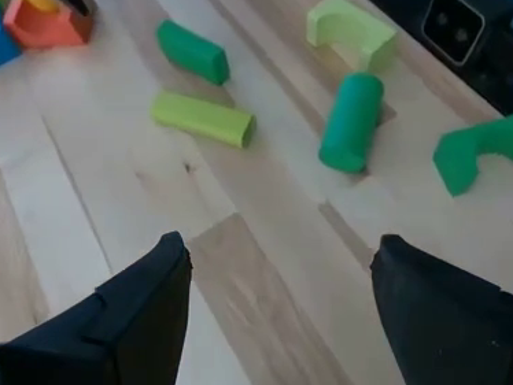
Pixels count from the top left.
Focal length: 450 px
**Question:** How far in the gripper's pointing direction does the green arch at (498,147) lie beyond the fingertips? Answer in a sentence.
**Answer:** The fingertips would draw even with the green arch at (498,147) after a forward move of 16.7 cm.

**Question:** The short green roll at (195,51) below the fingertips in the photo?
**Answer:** No.

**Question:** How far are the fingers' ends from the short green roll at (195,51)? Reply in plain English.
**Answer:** Straight-line range from the fingertips to the short green roll at (195,51): 24.4 cm.

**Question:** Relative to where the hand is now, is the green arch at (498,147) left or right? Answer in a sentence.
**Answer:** In this image, the green arch at (498,147) sits on the gripper's right.

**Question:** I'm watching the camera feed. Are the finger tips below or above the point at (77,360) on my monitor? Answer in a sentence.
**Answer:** The finger tips appear above the point at (77,360) in the 2D image.

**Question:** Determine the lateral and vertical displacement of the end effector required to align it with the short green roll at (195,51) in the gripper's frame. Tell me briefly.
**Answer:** Shift 4.2 cm left and 3.4 cm up.

